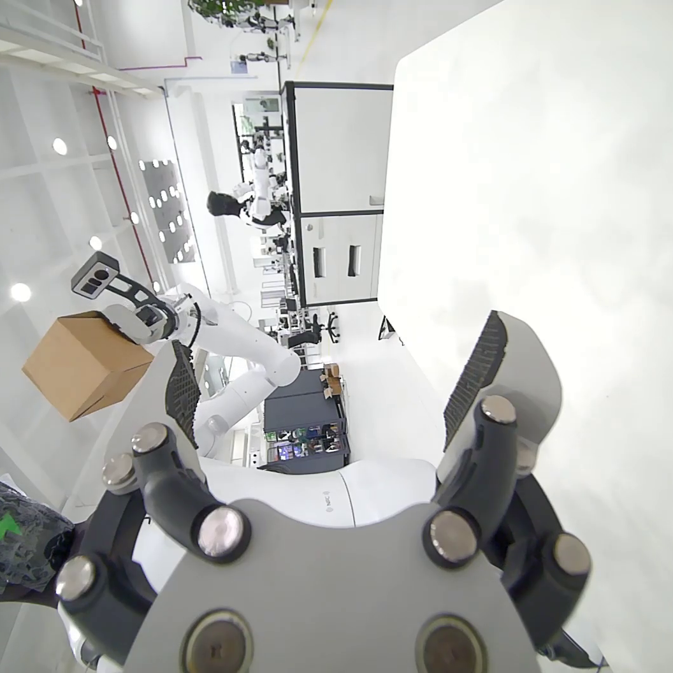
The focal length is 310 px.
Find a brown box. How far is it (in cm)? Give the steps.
Location: (83, 365)
Edges: (53, 405), (113, 330)
Size in the image = √((113 − 53)² + (405 − 330)²) = 96 px
Physical size ≈ 9.5 cm
Distance from the camera = focal length × physical size ÷ size in the image = 310 × 9.5 ÷ 96 = 30.7 cm
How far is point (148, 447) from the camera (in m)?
0.076
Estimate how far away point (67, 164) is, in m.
4.501
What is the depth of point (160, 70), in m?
5.333
